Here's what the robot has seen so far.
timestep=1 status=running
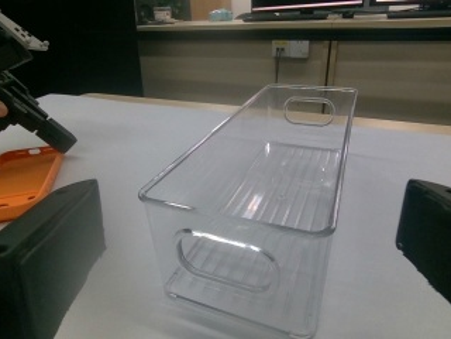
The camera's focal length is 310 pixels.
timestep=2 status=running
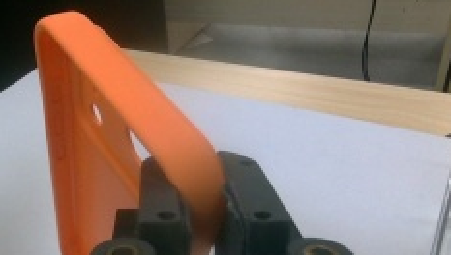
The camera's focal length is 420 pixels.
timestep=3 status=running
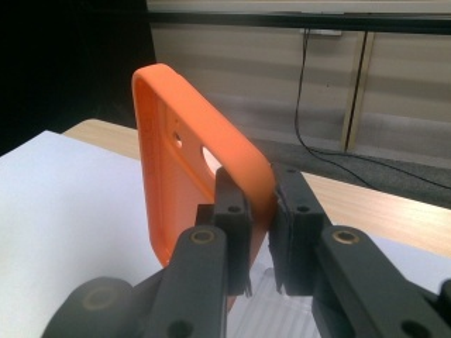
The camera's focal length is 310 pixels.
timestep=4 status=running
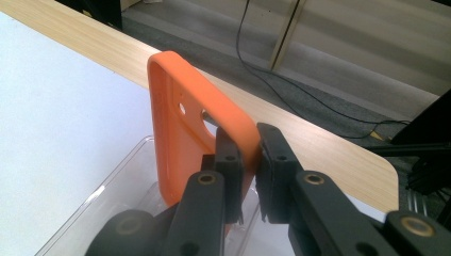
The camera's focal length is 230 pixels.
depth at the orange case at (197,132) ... 126 millimeters
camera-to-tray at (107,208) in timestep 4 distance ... 203 millimeters
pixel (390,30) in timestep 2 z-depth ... 1493 millimeters
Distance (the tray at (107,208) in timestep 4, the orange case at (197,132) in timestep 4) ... 136 millimeters
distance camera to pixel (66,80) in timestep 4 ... 292 millimeters
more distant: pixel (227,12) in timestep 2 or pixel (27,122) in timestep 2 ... pixel (227,12) in timestep 2
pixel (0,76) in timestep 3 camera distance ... 981 millimeters
